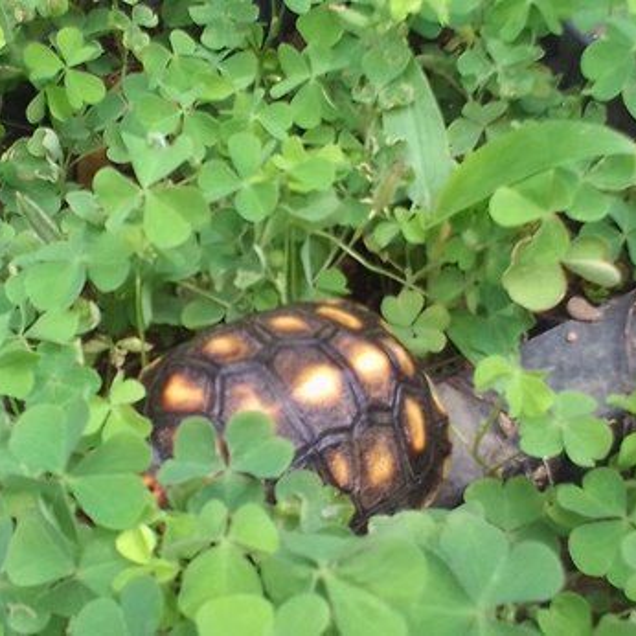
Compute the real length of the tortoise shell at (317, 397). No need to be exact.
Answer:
Judging from the image, the tortoise shell at (317, 397) is about 85 millimeters long.
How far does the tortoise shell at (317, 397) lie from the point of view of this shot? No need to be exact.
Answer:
Along the camera's viewing axis, the tortoise shell at (317, 397) is 513 millimeters out.
